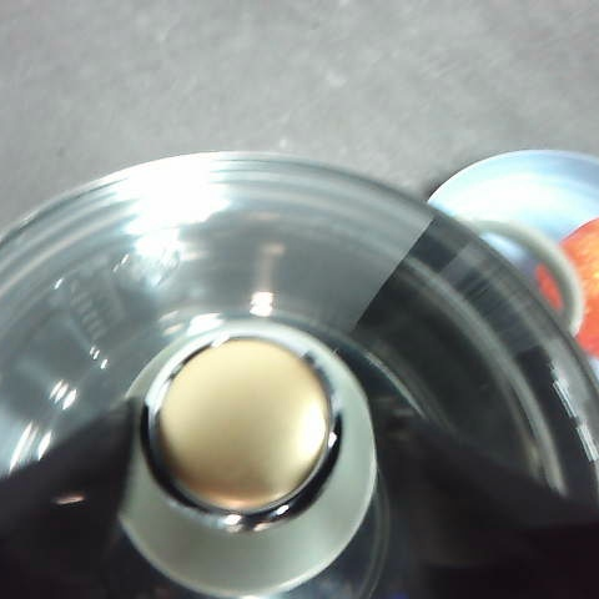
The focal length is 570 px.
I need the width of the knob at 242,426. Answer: approx. 3.8 cm
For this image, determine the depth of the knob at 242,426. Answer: approx. 12.4 cm
